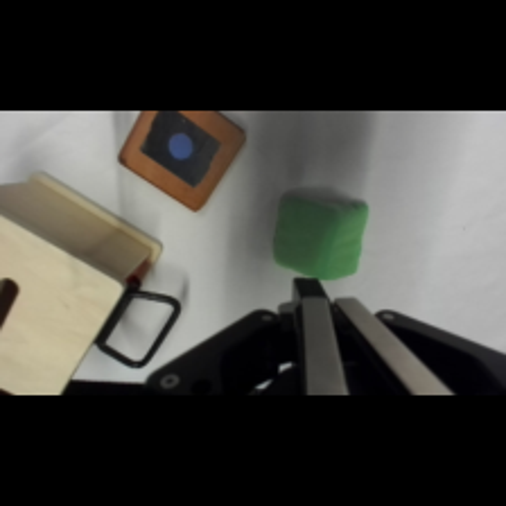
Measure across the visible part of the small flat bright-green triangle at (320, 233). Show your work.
True size: about 9.6 cm
Edges: (277, 226), (362, 241)
Size in pixels = sqrt((362 - 277)^2 + (241 - 226)^2) = 86 px
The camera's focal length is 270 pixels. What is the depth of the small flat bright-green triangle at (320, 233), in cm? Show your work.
Depth = focal length * true size / size in pixels = 270 * 9.6 / 86 = 30.1 cm
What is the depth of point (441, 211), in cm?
31.6
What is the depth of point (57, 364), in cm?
24.5
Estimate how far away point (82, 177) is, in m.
0.296
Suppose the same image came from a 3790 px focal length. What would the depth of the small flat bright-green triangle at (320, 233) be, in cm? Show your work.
Depth = focal length * true size / size in pixels = 3790 * 9.6 / 86 = 423.1 cm
